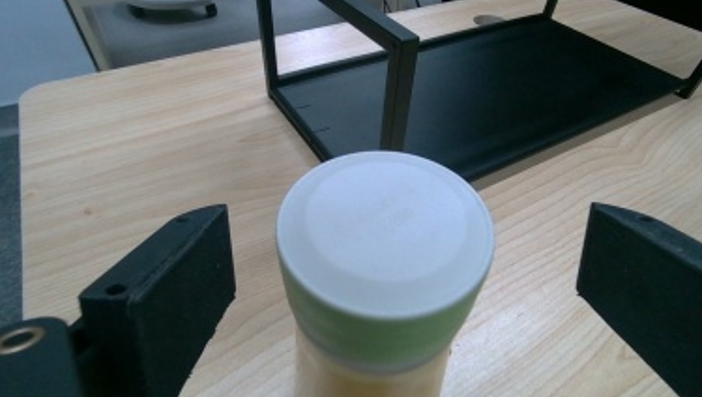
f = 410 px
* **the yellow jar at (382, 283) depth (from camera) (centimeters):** 11
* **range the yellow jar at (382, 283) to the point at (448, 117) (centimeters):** 33
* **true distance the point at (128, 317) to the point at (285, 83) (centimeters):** 42
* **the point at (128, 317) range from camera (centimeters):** 6
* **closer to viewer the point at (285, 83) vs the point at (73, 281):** point at (73, 281)
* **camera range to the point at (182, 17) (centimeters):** 210
